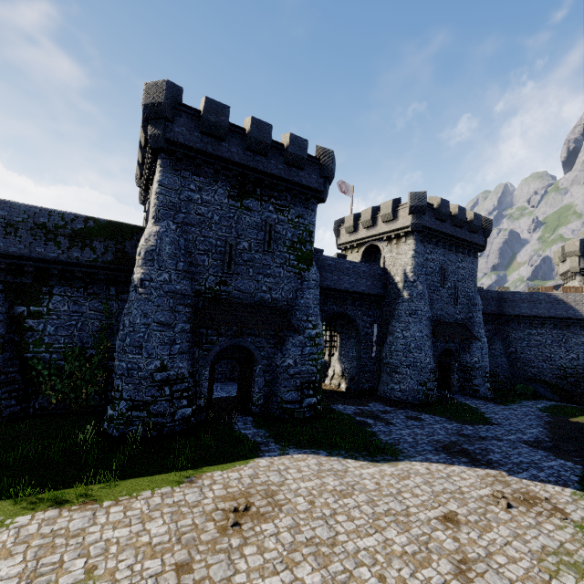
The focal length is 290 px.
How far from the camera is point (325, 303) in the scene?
77.6ft

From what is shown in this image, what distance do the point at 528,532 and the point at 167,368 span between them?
46.3 ft

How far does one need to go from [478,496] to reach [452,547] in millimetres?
3215

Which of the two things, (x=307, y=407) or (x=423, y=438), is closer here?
(x=423, y=438)

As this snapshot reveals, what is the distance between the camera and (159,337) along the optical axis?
13.8m

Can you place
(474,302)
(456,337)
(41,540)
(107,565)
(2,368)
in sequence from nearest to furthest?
(107,565) → (41,540) → (2,368) → (456,337) → (474,302)

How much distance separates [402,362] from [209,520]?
1931cm

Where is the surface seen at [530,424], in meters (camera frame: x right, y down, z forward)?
(15.68, 8.72, 19.19)

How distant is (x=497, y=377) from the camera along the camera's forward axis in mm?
31000

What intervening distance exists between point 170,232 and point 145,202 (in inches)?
363

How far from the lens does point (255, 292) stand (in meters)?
17.3

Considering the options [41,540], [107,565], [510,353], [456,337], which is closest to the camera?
[107,565]

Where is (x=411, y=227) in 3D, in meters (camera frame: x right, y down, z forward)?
(10.06, -5.39, 24.48)

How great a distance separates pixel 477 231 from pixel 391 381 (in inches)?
663

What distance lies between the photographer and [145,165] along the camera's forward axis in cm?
1759

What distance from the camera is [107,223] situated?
15.9m

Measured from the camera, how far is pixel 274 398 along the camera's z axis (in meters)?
17.5

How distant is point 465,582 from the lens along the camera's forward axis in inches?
256

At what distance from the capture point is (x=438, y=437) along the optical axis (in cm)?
1560

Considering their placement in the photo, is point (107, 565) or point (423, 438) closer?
point (107, 565)

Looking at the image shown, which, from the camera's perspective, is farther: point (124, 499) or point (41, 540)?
point (124, 499)

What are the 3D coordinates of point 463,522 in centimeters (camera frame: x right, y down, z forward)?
(499, 671, 851)

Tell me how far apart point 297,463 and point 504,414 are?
1819 cm
